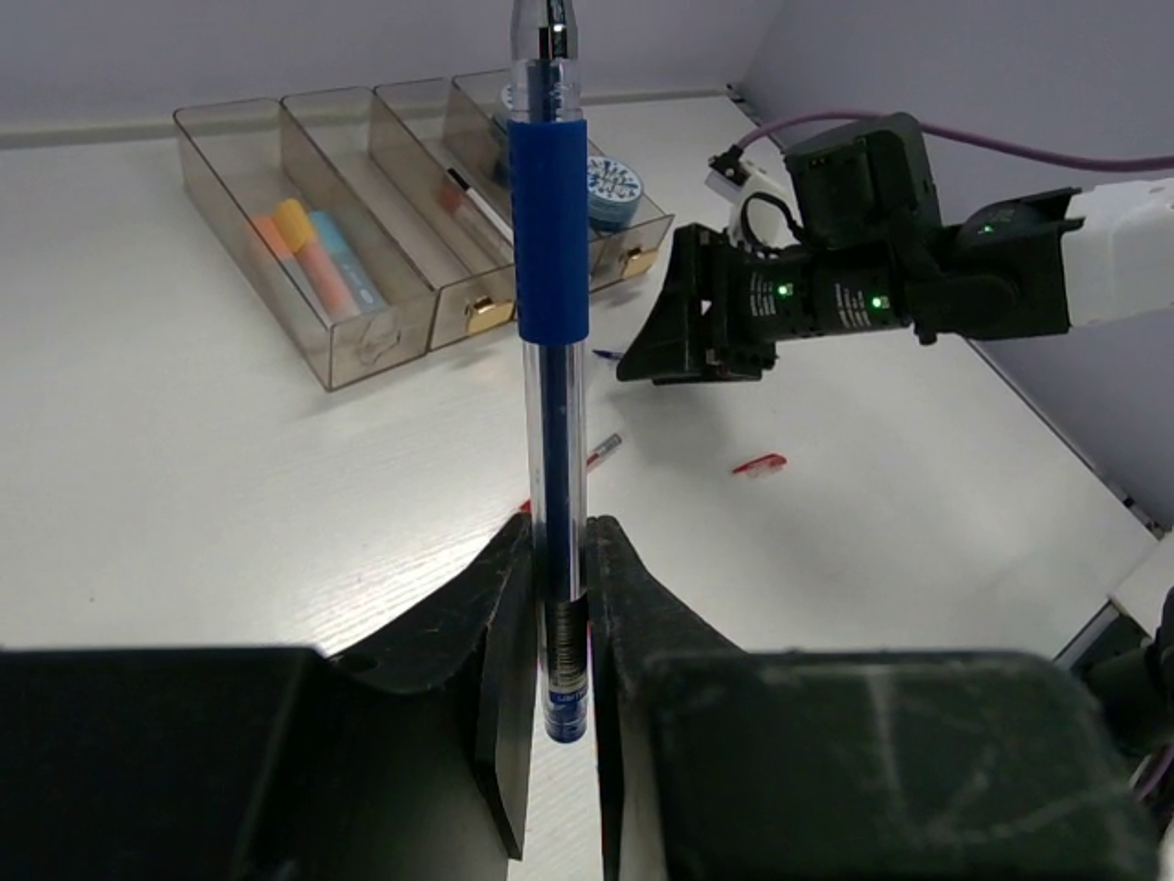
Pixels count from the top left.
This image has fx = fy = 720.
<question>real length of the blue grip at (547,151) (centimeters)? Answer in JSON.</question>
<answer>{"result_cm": 2.8}</answer>
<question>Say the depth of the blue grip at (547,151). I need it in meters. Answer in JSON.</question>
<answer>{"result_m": 0.088}</answer>
